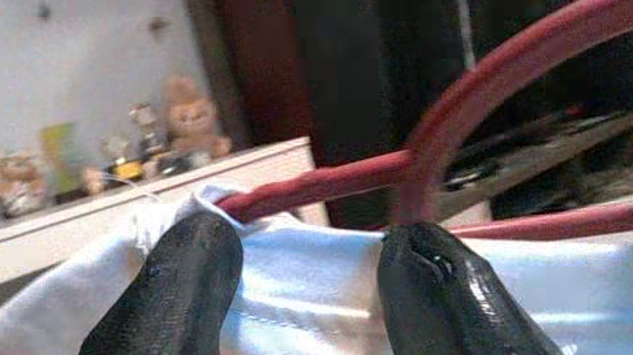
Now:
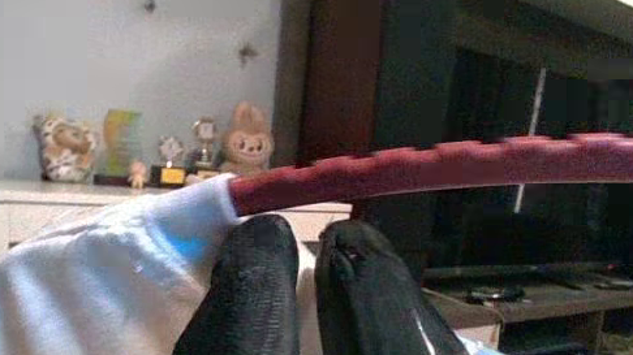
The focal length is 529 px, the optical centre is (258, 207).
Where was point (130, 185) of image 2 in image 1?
[88, 193]
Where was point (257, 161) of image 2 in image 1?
[205, 128]
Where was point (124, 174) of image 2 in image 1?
[79, 186]
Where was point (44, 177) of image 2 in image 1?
[5, 215]
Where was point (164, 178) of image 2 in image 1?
[121, 175]
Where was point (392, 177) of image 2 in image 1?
moved
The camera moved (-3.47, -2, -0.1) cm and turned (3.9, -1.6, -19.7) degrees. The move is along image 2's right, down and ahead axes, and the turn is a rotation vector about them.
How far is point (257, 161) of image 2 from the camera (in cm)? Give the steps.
Match in image 1: (205, 128)
Lens distortion: small
Without the rotation = (205, 128) rotated by (-3.9, 1.6, 19.7) degrees = (243, 153)
Disparity in x = 243 - 257 = -14 px
Pixels from centre = 243 - 258 = -15 px
Depth = (focal length × move right - pixels from centre × move ahead) / disparity = (529 × (-3.47) - (-15) × (-0.1)) / (-14) = (-1835.63 - 1.5) / (-14) = -1837.13 / (-14) = 131.2 cm
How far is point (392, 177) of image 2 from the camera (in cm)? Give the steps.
Match in image 1: it moved, so can't triangulate
Depth by eye ≈ 9.1 cm
